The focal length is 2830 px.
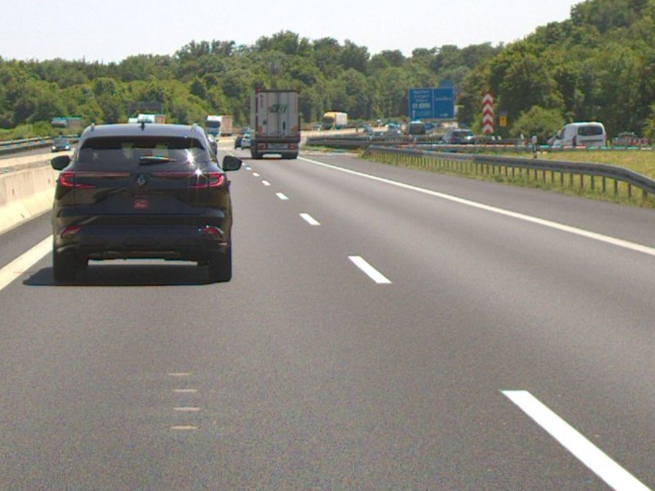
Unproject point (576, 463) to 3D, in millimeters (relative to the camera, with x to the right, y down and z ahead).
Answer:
(1148, 994, 13121)

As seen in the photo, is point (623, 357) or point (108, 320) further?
point (108, 320)

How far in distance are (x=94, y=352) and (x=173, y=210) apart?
7563 millimetres

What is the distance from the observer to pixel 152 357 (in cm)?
1871

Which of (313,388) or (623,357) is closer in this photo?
(313,388)

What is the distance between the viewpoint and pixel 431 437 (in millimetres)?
14250

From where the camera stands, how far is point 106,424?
47.7ft

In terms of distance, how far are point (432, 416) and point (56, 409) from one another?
2.03m

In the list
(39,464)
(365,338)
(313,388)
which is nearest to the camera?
(39,464)

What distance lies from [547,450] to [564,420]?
1504 mm

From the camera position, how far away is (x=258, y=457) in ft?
43.7

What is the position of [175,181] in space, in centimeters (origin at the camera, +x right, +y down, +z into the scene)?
(-143, -60, 2681)

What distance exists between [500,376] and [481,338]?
9.62 ft

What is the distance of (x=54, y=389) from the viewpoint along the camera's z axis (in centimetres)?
1650

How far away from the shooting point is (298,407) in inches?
610

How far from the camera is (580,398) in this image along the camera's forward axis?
16.3m

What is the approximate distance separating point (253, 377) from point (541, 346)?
317 centimetres

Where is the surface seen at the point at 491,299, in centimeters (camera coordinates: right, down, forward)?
(144, 48, 2506)

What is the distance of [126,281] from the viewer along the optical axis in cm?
2793

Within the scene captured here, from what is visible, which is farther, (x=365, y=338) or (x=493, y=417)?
(x=365, y=338)

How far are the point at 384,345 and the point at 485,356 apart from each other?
960 millimetres

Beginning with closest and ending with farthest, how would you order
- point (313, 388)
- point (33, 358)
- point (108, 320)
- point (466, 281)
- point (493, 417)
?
1. point (493, 417)
2. point (313, 388)
3. point (33, 358)
4. point (108, 320)
5. point (466, 281)

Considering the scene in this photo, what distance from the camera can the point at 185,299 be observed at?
81.8ft
